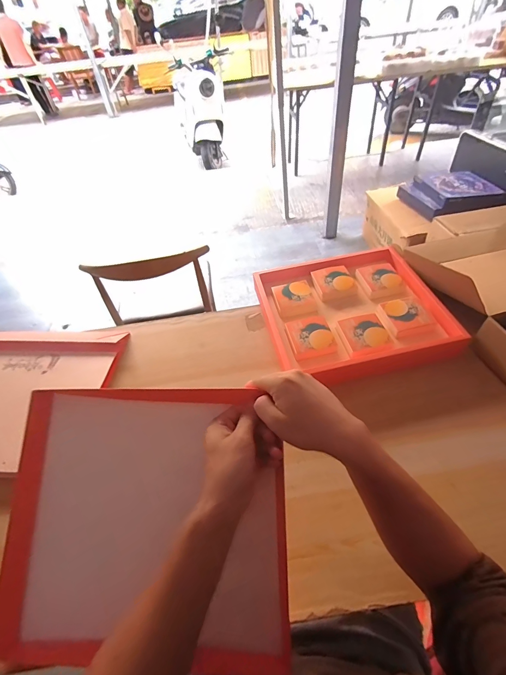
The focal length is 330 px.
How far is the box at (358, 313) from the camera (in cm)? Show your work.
Edges: (278, 362), (461, 325)
Real span ~ 41.0 cm
Apparent span = sqrt((461 - 278)**2 + (362 - 325)**2) = 187 px
Depth = focal length * real span / apparent span = 330 * 41.0 / 187 = 72.4 cm
